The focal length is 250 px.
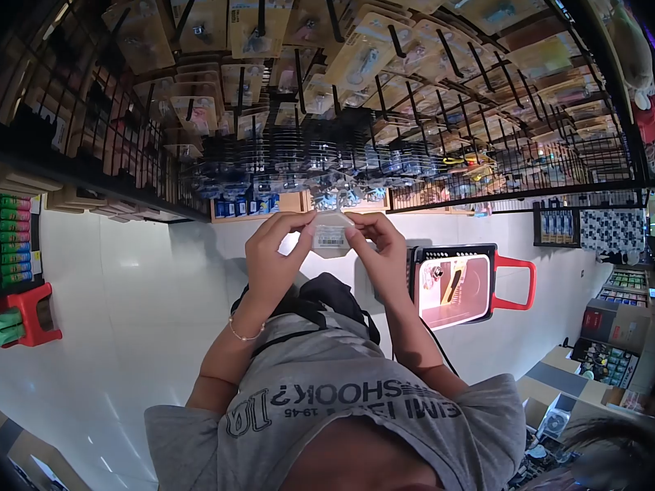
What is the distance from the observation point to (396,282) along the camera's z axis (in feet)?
0.99

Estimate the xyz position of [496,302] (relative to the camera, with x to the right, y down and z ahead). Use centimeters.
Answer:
(83.5, 28.2, 101.2)

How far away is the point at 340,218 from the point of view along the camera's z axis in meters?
0.30

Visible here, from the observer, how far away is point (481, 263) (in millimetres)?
1068

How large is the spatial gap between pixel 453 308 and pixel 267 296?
1.18 meters

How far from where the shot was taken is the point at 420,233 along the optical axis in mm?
1621

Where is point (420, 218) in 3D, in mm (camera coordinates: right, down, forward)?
(597, -175, 1545)

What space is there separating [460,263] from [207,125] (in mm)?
1203

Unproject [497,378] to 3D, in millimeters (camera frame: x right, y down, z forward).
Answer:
(212, 166, 228)

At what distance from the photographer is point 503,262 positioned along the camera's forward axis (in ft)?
3.22

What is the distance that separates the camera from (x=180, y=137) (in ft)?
1.39

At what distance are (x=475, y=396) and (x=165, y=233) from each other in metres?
1.37

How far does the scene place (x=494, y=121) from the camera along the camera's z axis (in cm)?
50.7

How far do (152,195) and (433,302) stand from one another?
4.195 ft

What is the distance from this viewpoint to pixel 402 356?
363 mm

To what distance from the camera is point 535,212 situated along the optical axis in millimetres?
1956
